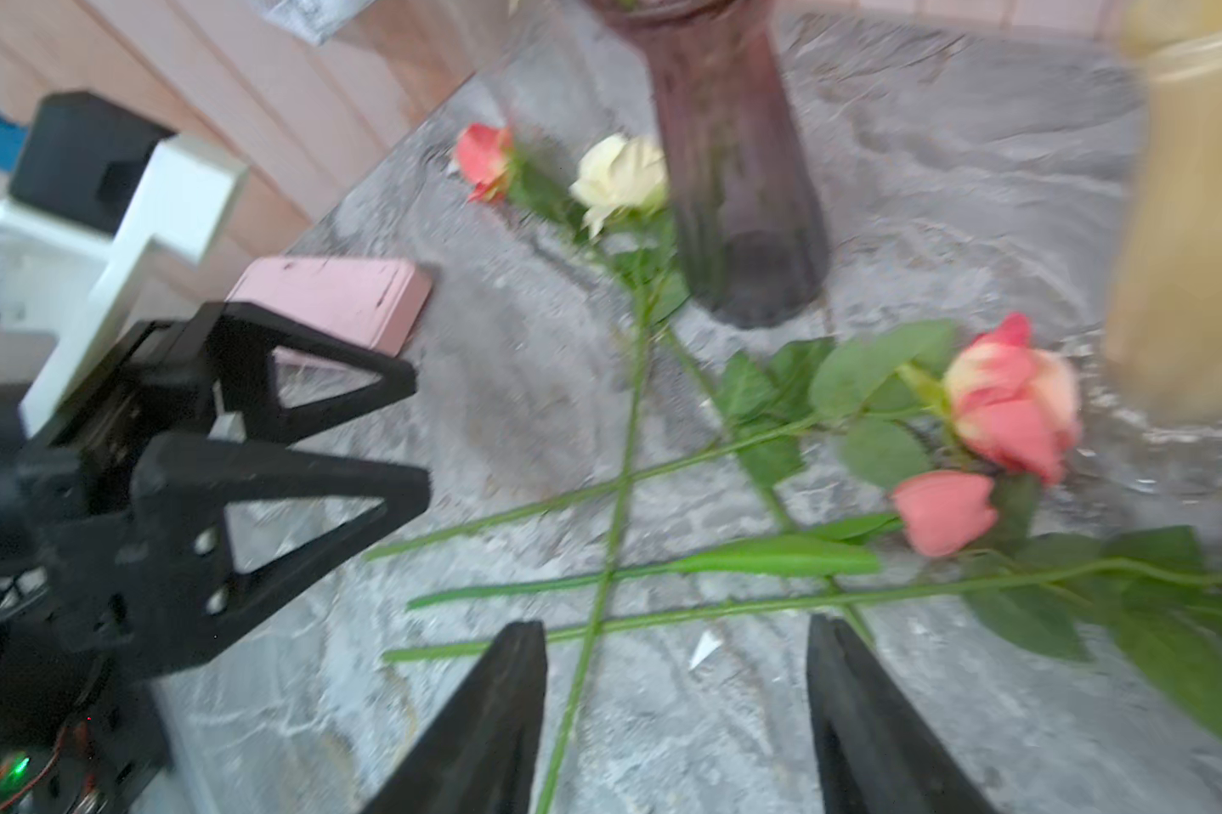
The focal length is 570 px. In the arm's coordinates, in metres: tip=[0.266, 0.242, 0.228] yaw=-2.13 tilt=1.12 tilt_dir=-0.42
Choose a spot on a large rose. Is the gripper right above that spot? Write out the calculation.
Large rose: at (1010, 385)
Spot straight below the gripper: (811, 730)
Error right in the picture ≈ 0.115 m
Error up in the picture ≈ 0.124 m
Picture right, in the arm's axes = (cos(yaw), sin(yaw)) = (cos(-2.13), sin(-2.13)) = (-0.531, -0.848)
Picture up, in the arm's axes = (-sin(yaw), cos(yaw)) = (0.848, -0.531)
Move = error right × picture right + error up × picture up = 0.115 × (-0.531, -0.848) + 0.124 × (0.848, -0.531) = (0.044, -0.163) m
Target = tip + move = (0.266, 0.242) + (0.044, -0.163) = (0.310, 0.079) m
Distance to move = √(0.044² + (-0.163)²) = 0.169 m
Lined up (within 0.02 m)? 0.169 ≥ 0.02, so no
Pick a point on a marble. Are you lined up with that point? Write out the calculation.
Marble: at (970, 141)
Spot straight below the gripper: (811, 730)
Error right in the picture ≈ 0.165 m
Error up in the picture ≈ 0.346 m
Picture right, in the arm's axes = (cos(yaw), sin(yaw)) = (cos(-2.13), sin(-2.13)) = (-0.531, -0.848)
Picture up, in the arm's axes = (-sin(yaw), cos(yaw)) = (0.848, -0.531)
Move = error right × picture right + error up × picture up = 0.165 × (-0.531, -0.848) + 0.346 × (0.848, -0.531) = (0.206, -0.324) m
Target = tip + move = (0.266, 0.242) + (0.206, -0.324) = (0.472, -0.082) m
Distance to move = √(0.206² + (-0.324)²) = 0.384 m
Lined up (within 0.02 m)? 0.384 ≥ 0.02, so no
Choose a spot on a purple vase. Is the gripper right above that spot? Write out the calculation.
Purple vase: at (743, 197)
Spot straight below the gripper: (811, 730)
Error right in the picture ≈ 0.002 m
Error up in the picture ≈ 0.219 m
Picture right, in the arm's axes = (cos(yaw), sin(yaw)) = (cos(-2.13), sin(-2.13)) = (-0.531, -0.848)
Picture up, in the arm's axes = (-sin(yaw), cos(yaw)) = (0.848, -0.531)
Move = error right × picture right + error up × picture up = 0.002 × (-0.531, -0.848) + 0.219 × (0.848, -0.531) = (0.185, -0.118) m
Target = tip + move = (0.266, 0.242) + (0.185, -0.118) = (0.451, 0.124) m
Distance to move = √(0.185² + (-0.118)²) = 0.219 m
Lined up (within 0.02 m)? 0.219 ≥ 0.02, so no
